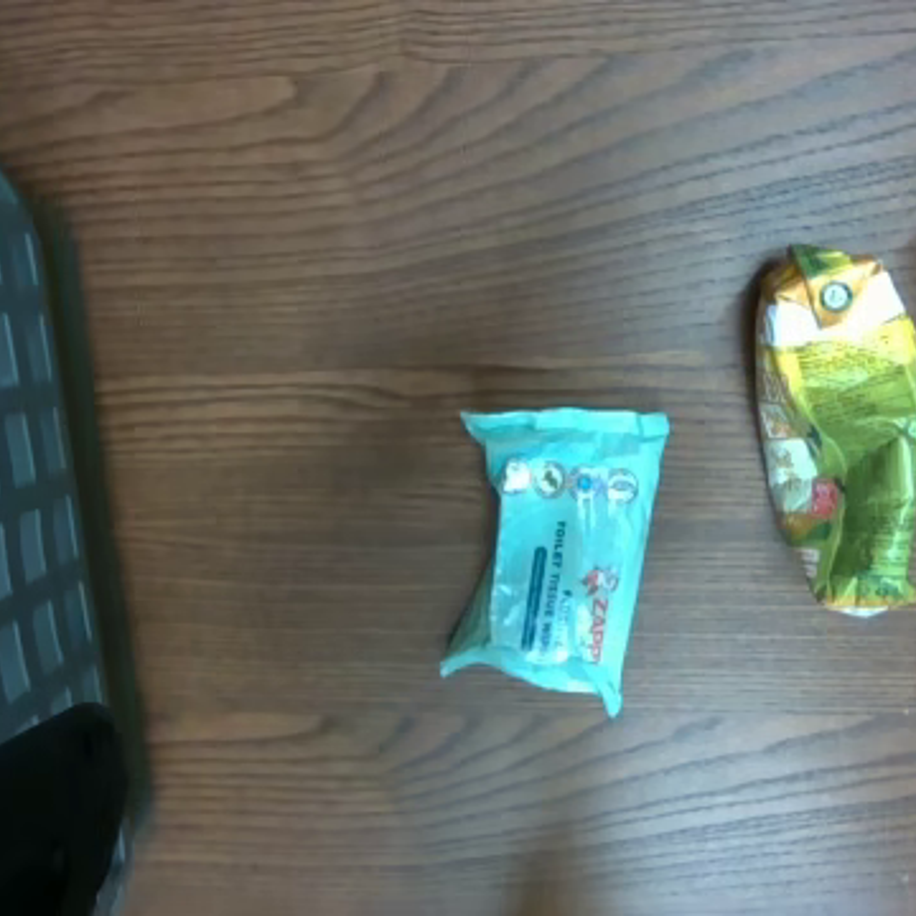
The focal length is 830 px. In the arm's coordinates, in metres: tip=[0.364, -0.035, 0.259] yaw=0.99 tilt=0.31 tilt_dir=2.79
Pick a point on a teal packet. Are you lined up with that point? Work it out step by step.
Teal packet: pixel (573, 459)
Where the gripper would land: (585, 450)
Offset right in the image ≈ -0.004 m
Offset up in the image ≈ -0.004 m
Image right, in the arm's axes = (cos(yaw), sin(yaw)) = (cos(0.99), sin(0.99)) = (0.549, 0.836)
Image up, in the arm's axes = (-sin(yaw), cos(yaw)) = (-0.836, 0.549)
Move = offset right × image right + offset up × image up = -0.004 × (0.549, 0.836) + (-0.004) × (-0.836, 0.549) = (0.001, -0.006) m
Target = tip + move = (0.364, -0.035) + (0.001, -0.006) = (0.365, -0.041) m
Length of the move = √(0.001² + (-0.006)²) = 0.006 m
Lined up (within 0.02 m)? 0.006 < 0.02, so yes
